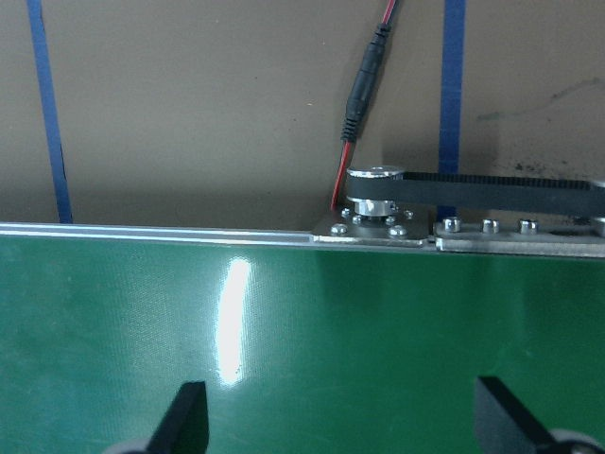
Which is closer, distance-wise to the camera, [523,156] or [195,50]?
[523,156]

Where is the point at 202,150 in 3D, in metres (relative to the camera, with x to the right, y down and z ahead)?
(-0.063, -0.044, 0.260)

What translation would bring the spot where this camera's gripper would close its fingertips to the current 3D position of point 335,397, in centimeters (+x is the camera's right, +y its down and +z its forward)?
(0.1, 1.8, 3.8)

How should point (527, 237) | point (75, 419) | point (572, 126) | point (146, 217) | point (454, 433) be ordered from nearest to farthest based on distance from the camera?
point (527, 237) → point (454, 433) → point (572, 126) → point (75, 419) → point (146, 217)

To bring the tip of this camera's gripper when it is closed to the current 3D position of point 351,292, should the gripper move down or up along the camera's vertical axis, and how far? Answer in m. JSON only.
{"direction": "up", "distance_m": 0.031}

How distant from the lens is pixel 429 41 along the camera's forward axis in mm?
220

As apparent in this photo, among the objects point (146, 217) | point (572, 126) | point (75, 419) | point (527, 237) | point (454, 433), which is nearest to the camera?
point (527, 237)

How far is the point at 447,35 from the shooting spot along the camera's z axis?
21.8 cm

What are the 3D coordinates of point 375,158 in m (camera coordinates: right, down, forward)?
(0.037, -0.036, 0.238)

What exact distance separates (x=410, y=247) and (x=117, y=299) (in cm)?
14.1

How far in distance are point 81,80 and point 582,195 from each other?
27.3cm

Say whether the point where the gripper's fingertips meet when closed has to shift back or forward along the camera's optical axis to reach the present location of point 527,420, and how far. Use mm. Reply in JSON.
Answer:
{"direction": "back", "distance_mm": 44}

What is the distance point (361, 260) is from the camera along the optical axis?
0.18m

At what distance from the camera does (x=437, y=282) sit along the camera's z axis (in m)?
0.17

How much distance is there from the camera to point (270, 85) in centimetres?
24.2

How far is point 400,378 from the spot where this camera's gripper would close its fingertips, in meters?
0.04

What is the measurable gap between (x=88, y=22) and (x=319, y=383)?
0.24m

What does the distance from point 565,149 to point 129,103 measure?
24.4 centimetres

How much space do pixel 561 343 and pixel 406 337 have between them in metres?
0.06

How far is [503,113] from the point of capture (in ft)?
0.72

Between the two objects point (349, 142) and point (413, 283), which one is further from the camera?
point (349, 142)

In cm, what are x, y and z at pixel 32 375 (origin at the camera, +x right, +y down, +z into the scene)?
(-15.0, 8.3, 23.6)

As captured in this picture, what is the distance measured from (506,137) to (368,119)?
0.232 ft

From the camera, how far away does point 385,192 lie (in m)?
0.19

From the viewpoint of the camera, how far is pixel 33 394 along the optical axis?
0.24 meters

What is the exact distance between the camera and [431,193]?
185 millimetres
